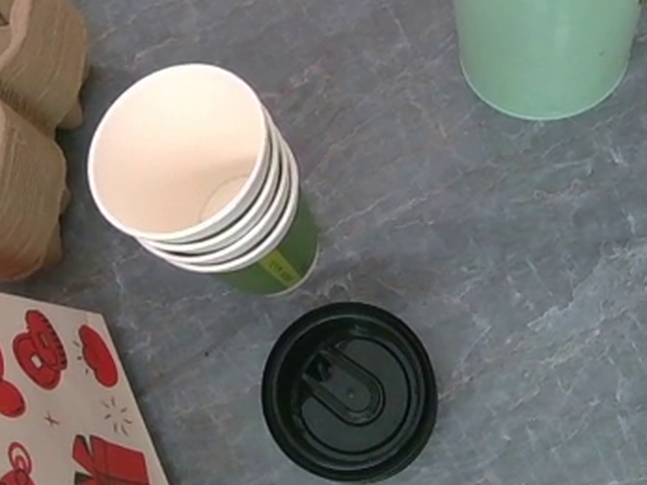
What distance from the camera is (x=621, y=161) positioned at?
1.459 ft

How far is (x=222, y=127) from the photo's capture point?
37.9 centimetres

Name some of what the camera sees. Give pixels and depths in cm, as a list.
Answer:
- black lid (349, 390): 39.8 cm

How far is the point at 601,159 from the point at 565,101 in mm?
41

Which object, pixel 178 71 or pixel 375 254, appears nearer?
pixel 178 71

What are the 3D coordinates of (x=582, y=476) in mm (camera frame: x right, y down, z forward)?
(135, 122, 398)

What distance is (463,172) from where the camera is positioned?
0.47 m

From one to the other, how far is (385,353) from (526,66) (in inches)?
7.03

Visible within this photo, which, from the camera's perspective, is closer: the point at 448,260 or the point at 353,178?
the point at 448,260

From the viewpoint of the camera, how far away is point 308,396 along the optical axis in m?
0.40

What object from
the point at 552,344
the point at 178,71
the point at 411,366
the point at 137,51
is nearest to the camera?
the point at 178,71

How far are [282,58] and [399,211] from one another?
0.15m

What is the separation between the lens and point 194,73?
0.34 metres

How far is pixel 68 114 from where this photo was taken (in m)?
0.52

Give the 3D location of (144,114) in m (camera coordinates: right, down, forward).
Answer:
(-0.089, -0.064, 0.356)

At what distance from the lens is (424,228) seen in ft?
1.51

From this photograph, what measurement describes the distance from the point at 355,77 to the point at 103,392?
26.4cm

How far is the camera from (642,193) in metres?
0.44
